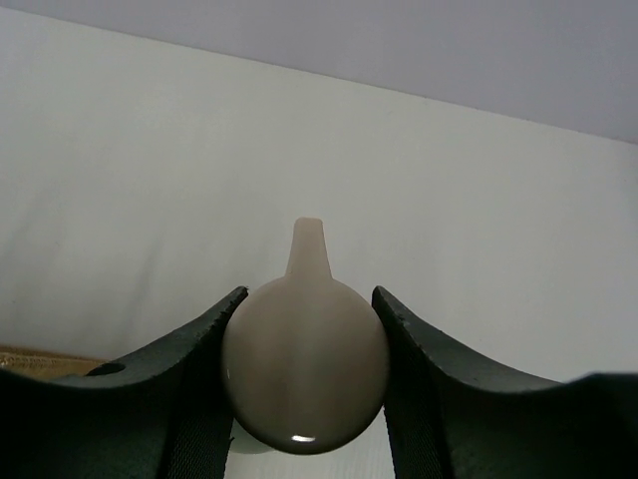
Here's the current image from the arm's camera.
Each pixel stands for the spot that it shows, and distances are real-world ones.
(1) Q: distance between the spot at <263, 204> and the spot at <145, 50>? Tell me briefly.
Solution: They're about 9.4 in apart.
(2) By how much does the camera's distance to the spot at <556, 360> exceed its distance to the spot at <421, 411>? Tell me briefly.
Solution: About 9.4 in further away.
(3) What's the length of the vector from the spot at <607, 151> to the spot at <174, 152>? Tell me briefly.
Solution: I get 18.3 in.
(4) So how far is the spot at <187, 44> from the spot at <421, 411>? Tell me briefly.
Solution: They're about 18.3 in apart.
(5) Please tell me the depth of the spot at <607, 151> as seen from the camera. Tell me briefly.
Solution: The spot at <607, 151> sits about 16.9 in away.
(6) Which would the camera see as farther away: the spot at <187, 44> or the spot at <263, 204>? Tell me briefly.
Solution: Farther: the spot at <187, 44>
